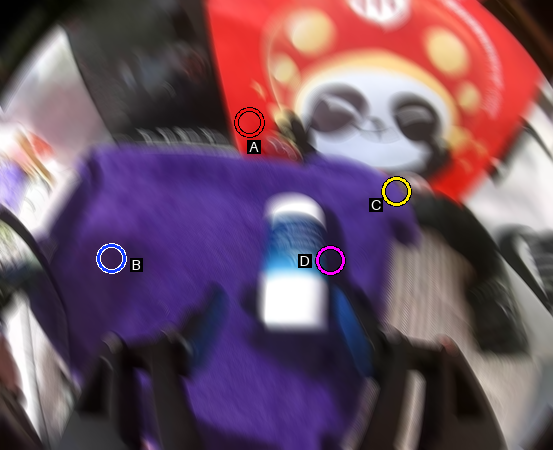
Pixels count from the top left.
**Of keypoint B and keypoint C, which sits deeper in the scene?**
It's keypoint B.

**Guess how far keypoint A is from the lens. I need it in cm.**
Somewhere near 15.0 centimetres.

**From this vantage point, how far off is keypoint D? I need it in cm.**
Somewhere near 14.1 centimetres.

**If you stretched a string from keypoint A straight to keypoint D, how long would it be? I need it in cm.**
It's about 12.1 centimetres.

